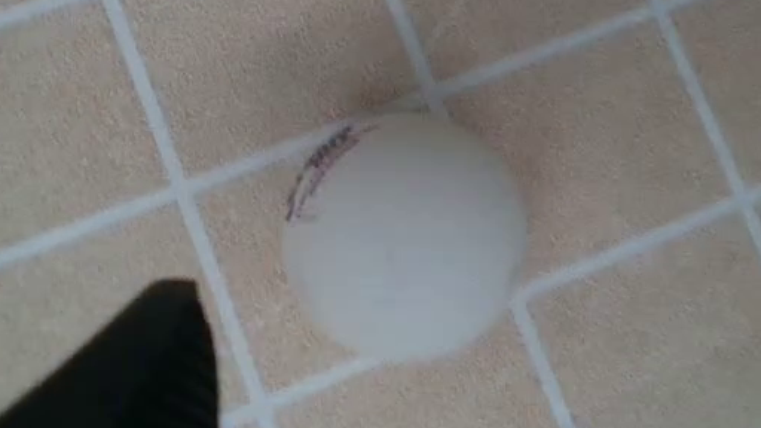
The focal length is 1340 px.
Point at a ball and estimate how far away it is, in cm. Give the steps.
Pixel: (402, 242)
Edge pixels: (405, 115), (405, 360)
Apparent size = 360 - 115 = 245 px
Real size ≈ 3.8 cm
Distance from the camera = focal length × real size / apparent size = 1340 × 3.8 / 245 = 20.8 cm
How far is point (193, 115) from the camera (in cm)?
23.7
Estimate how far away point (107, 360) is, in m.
0.10
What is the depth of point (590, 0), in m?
0.26
